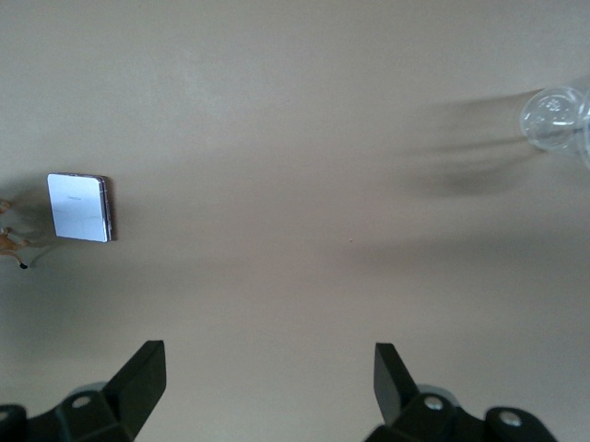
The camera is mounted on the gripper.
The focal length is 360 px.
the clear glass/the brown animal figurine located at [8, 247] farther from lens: The brown animal figurine
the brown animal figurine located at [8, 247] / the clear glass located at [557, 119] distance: 27.6 in
